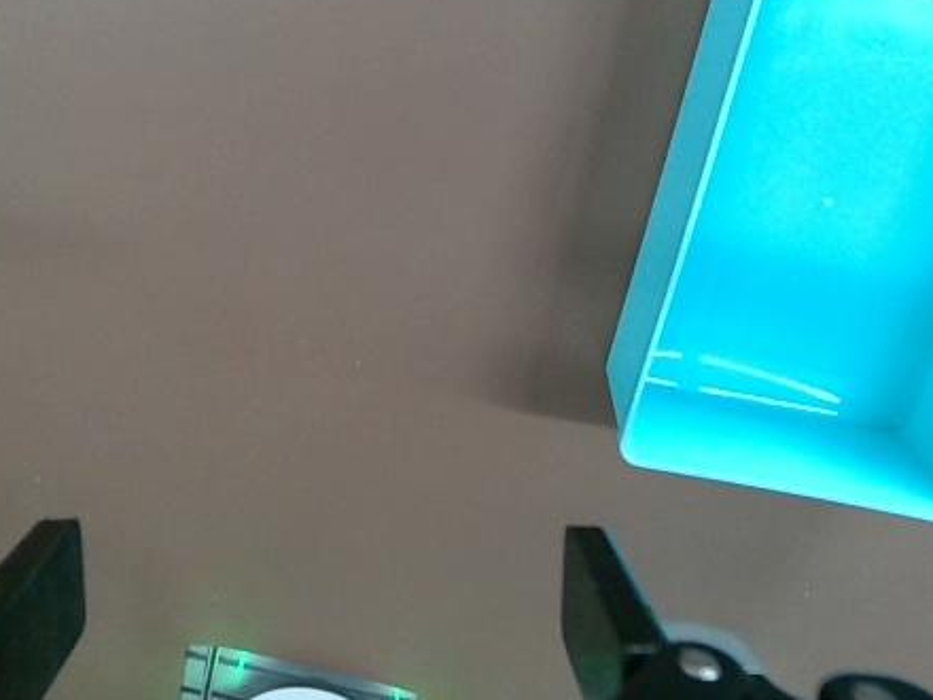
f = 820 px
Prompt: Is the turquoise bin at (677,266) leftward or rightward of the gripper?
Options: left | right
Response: right

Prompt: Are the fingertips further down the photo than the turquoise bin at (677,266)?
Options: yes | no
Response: yes

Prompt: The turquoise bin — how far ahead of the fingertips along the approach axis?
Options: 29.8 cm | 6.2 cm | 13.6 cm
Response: 29.8 cm

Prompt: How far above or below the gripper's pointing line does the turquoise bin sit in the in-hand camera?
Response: Up by 1.4 cm.

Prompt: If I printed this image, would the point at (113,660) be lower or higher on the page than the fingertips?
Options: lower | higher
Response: lower

